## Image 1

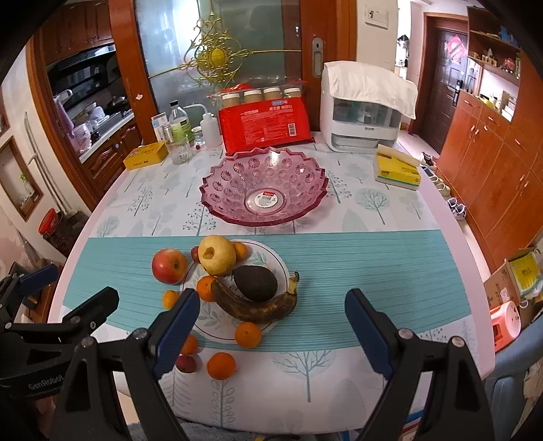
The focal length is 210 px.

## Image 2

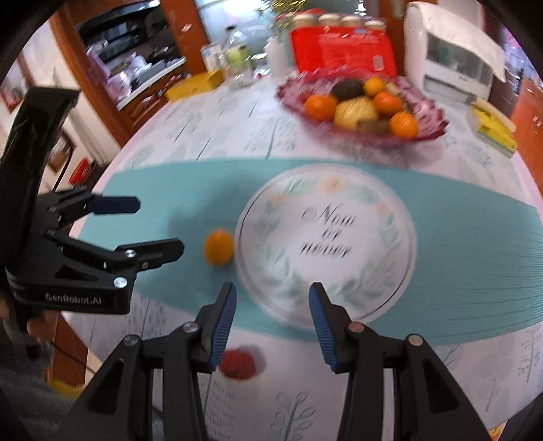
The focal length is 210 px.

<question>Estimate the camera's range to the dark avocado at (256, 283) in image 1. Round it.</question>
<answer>Around 31 cm</answer>
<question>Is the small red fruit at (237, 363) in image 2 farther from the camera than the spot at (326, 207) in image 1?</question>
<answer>No</answer>
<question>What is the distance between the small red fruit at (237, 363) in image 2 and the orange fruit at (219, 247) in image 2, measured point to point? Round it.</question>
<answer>Around 11 cm</answer>
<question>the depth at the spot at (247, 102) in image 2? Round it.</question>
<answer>Around 41 cm</answer>
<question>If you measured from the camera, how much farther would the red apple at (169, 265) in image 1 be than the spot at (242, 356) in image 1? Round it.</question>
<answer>Around 5 cm</answer>
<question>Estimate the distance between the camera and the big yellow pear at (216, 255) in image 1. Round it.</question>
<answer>Around 33 cm</answer>
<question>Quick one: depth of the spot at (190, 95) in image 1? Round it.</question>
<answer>Around 64 cm</answer>
